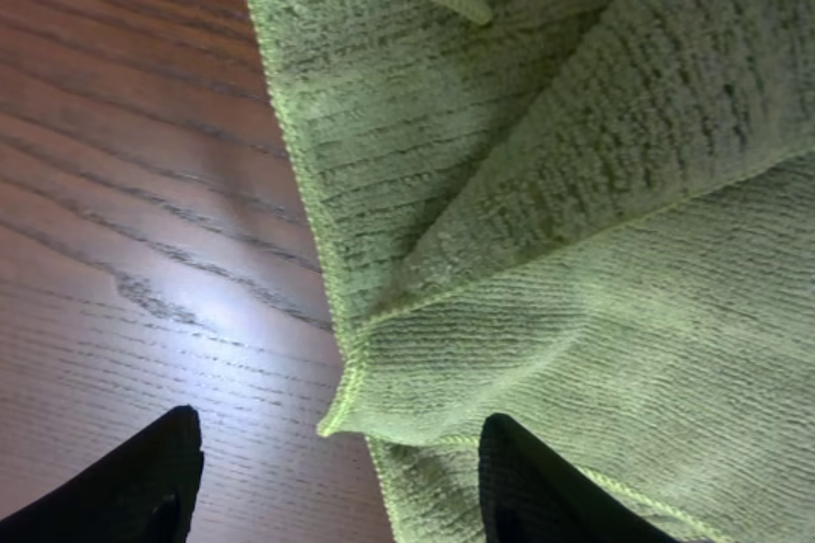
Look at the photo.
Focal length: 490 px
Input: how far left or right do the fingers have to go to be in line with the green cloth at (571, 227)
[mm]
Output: 50 right
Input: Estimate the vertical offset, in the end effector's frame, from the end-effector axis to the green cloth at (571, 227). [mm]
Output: 36 up
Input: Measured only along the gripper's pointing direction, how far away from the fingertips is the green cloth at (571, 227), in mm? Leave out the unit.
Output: 28
